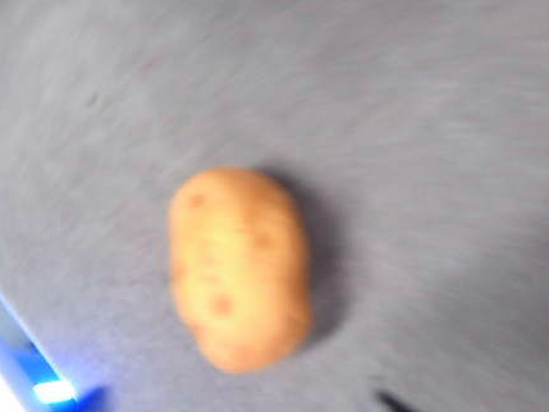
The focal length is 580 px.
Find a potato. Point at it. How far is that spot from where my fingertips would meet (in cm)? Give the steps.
Where the fingertips would meet: at (243, 398), depth: about 13.4 cm
Potato: at (236, 224), depth: about 24.7 cm
Forward = object depth - fingertip depth = 24.7 - 13.4 = 11.3 cm
Right of the fingertips: about -0.3 cm
Down from the fingertips: about -5.3 cm
Straight-line distance = sqrt(forward^2 + right^2 + down^2) = sqrt(11.3^2 + (-0.3)^2 + (-5.3)^2) = 12.5 cm
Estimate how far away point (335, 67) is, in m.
0.281
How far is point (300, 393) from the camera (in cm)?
28.4
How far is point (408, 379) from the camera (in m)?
0.272
